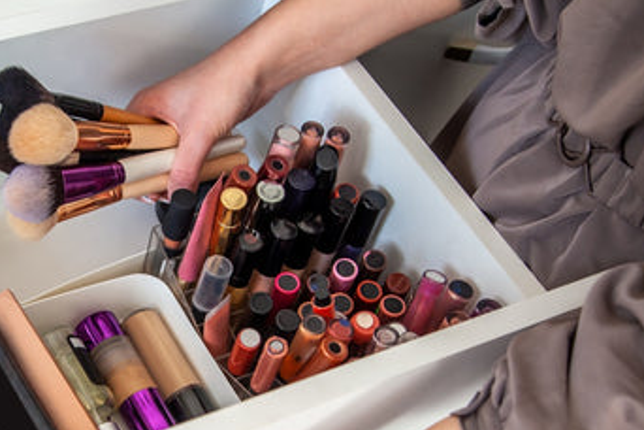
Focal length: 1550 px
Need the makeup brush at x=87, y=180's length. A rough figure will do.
about 17 cm
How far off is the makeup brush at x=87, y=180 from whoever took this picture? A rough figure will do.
about 107 cm
